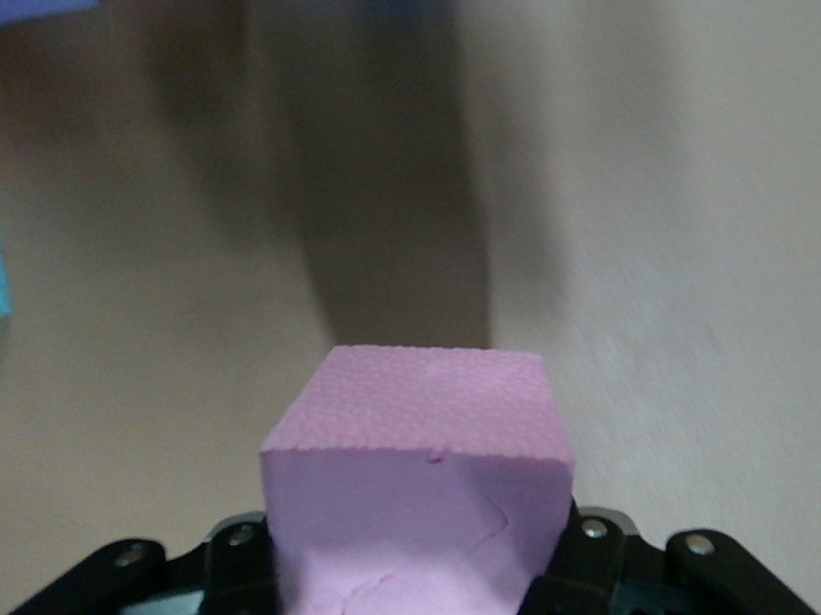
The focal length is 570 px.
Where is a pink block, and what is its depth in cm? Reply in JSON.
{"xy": [418, 463], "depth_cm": 10.9}
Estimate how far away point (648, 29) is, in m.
0.203
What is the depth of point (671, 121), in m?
0.207
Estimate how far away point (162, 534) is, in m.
0.256
